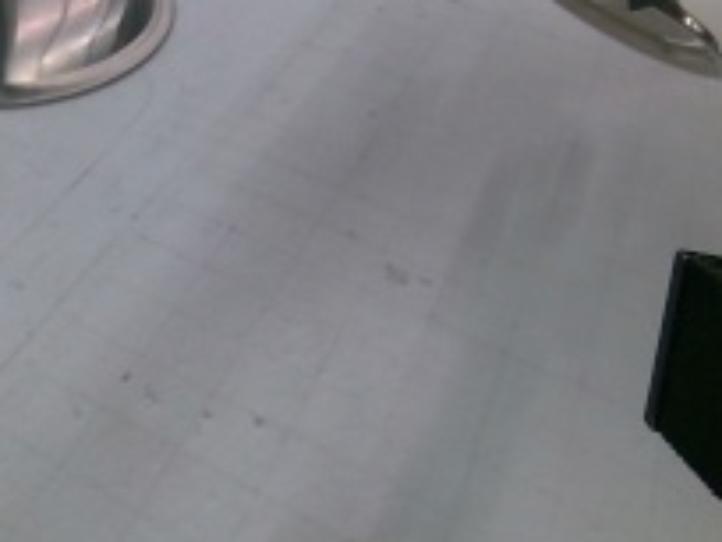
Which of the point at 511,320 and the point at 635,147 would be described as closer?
the point at 511,320

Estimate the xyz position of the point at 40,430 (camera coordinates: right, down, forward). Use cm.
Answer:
(-8.4, 4.2, 19.1)

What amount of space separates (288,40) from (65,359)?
0.618ft

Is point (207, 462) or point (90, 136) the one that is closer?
point (207, 462)

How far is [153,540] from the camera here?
182 millimetres

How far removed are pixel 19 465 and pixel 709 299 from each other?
159 mm

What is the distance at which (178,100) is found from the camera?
29.3 cm

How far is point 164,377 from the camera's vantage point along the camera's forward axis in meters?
0.211

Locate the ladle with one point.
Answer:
(624,5)

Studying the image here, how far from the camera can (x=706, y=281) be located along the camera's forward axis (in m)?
0.097

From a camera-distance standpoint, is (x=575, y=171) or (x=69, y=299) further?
(x=575, y=171)

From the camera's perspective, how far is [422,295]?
0.255m

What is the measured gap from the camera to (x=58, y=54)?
0.288m

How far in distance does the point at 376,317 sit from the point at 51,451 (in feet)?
0.346

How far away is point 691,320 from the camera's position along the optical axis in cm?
9.9

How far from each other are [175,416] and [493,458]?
88 millimetres

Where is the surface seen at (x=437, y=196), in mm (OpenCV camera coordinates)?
(26, -27, 289)

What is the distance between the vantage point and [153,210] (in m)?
0.252
